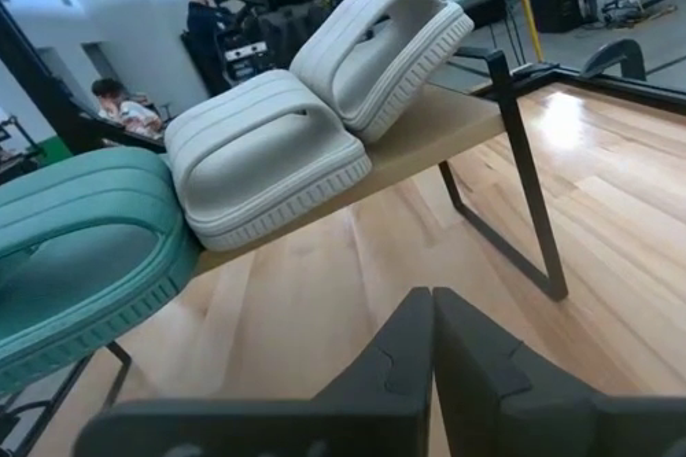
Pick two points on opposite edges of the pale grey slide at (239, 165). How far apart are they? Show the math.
Physical size: about 9.2 cm
Opposite edges: (178, 199), (334, 113)
Size in pixels = sqrt((334 - 178)^2 + (199 - 113)^2) = 178 px
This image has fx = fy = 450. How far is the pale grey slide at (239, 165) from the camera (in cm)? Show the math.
Distance from the camera = focal length * physical size / size in pixels = 450 * 9.2 / 178 = 23.3 cm
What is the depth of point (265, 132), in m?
0.234
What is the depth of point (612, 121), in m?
0.531
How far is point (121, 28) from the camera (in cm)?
474.9
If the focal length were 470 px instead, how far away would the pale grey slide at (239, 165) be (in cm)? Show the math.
Distance from the camera = focal length * physical size / size in pixels = 470 * 9.2 / 178 = 24.3 cm
